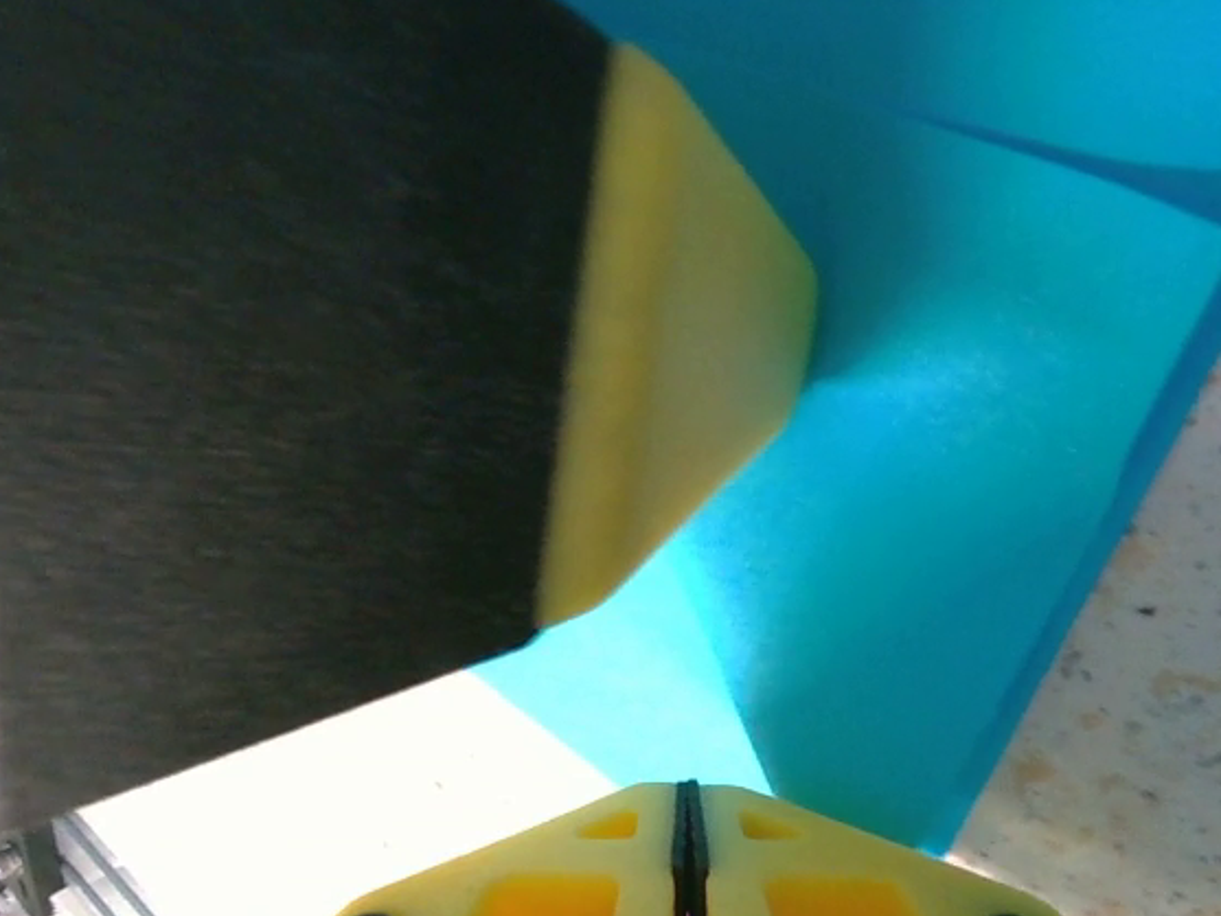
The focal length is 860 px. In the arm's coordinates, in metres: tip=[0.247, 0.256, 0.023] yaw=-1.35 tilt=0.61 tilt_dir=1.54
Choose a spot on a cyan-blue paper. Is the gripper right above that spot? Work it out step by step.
Cyan-blue paper: at (1040, 174)
Spot straight below the gripper: (761, 752)
Offset right in the image ≈ 0.026 m
Offset up in the image ≈ 0.066 m
Image right, in the arm's axes = (cos(yaw), sin(yaw)) = (cos(-1.35), sin(-1.35)) = (0.219, -0.976)
Image up, in the arm's axes = (-sin(yaw), cos(yaw)) = (0.976, 0.219)
Move = offset right × image right + offset up × image up = 0.026 × (0.219, -0.976) + 0.066 × (0.976, 0.219) = (0.070, -0.011) m
Goal = tip + move = (0.247, 0.256) + (0.070, -0.011) = (0.317, 0.245) m
Length of the move = √(0.070² + (-0.011)²) = 0.071 m
Lined up (within 0.02 m)? 0.071 ≥ 0.02, so no
